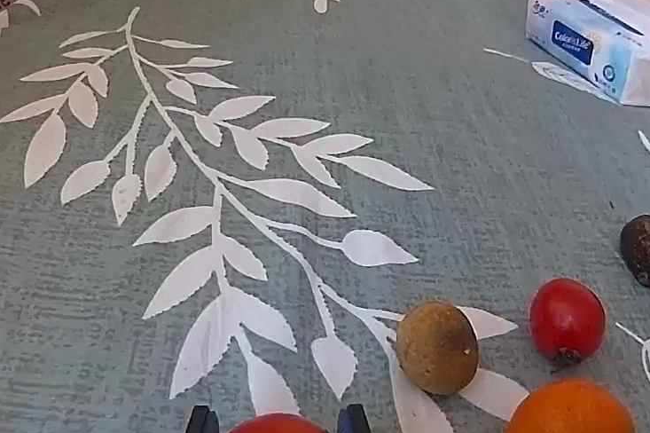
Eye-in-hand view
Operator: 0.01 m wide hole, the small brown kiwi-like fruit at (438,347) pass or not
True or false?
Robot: false
